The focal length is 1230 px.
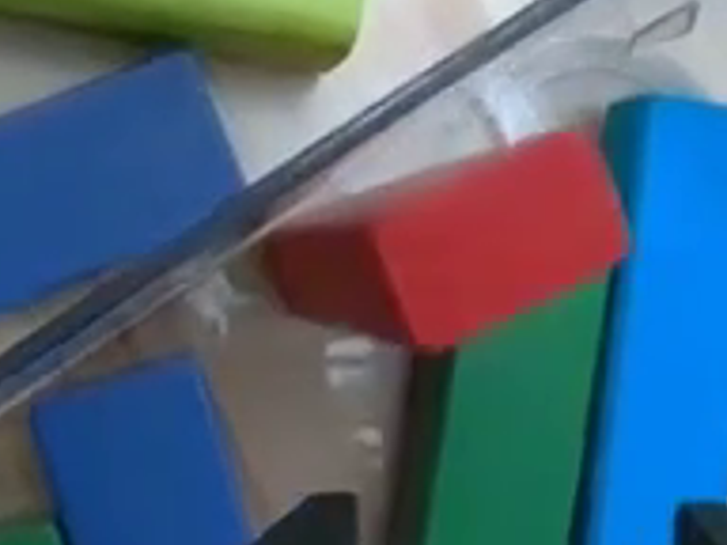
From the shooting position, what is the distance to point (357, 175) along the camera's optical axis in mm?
196

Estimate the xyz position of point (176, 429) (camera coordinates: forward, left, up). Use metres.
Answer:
(0.172, 0.026, -0.022)

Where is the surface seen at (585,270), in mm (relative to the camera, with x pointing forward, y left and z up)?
(130, -24, 0)

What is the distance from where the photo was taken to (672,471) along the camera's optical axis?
18.9 cm

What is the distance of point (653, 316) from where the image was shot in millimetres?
187

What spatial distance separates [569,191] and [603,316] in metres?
0.064

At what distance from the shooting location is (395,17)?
197mm

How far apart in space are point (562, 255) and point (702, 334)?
70 mm

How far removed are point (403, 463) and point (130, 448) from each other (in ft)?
0.152

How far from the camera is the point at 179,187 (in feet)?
0.577

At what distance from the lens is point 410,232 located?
12.4cm

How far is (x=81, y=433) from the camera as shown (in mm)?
169

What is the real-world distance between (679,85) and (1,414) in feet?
0.400

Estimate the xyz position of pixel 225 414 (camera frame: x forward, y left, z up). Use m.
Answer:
(0.191, 0.021, -0.022)

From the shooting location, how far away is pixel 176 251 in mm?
182

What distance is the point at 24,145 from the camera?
0.171 meters
